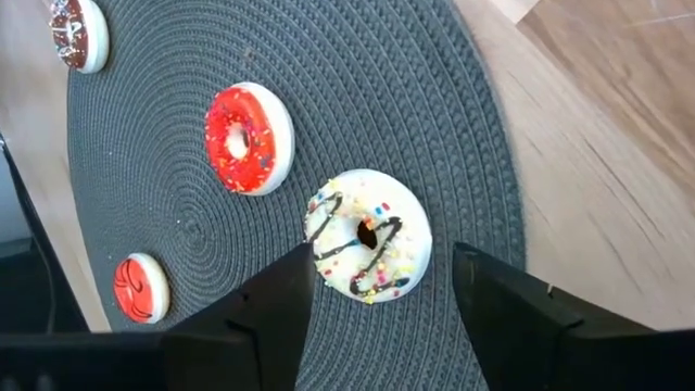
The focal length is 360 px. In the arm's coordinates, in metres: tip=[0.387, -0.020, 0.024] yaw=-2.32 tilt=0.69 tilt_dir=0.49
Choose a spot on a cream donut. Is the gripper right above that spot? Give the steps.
Cream donut: pixel (367, 234)
Where the gripper would land: (399, 253)
Error right in the picture ≈ -0.014 m
Error up in the picture ≈ 0.005 m
Picture right, in the arm's axes = (cos(yaw), sin(yaw)) = (cos(-2.32), sin(-2.32)) = (-0.681, -0.732)
Picture up, in the arm's axes = (-sin(yaw), cos(yaw)) = (0.732, -0.681)
Move = error right · picture right + error up · picture up = -0.014 · (-0.681, -0.732) + 0.005 · (0.732, -0.681) = (0.013, 0.007) m
Goal = tip + move = (0.387, -0.020) + (0.013, 0.007) = (0.400, -0.013) m
Length of the move = √(0.013² + 0.007²) = 0.015 m
Lined up (within 0.02 m)? 0.015 < 0.02, so yes
